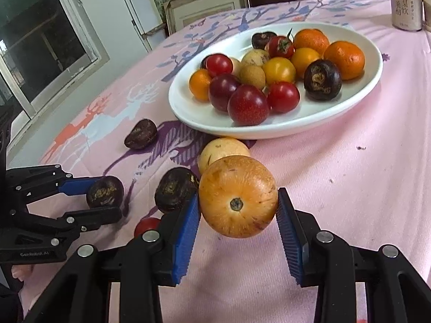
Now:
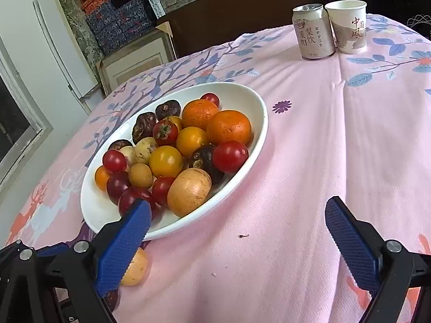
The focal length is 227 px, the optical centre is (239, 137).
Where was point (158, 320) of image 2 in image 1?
hidden
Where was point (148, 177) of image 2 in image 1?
[263, 80]
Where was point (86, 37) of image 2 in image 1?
out of view
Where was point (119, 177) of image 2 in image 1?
[226, 77]
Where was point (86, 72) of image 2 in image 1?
[152, 10]
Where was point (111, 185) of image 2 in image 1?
[215, 84]
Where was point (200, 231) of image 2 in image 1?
[315, 140]
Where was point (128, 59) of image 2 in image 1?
[198, 4]
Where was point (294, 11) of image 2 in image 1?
out of view
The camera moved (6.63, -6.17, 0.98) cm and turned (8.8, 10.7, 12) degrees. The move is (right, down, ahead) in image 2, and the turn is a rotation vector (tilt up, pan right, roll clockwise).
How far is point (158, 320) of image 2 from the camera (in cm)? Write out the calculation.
Match in image 1: hidden, so can't triangulate
Depth by eye: about 12.6 cm
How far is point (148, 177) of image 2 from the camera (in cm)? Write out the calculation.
Match in image 1: (263, 80)
Lens distortion: too large to triangulate
Depth by eye: about 21.5 cm
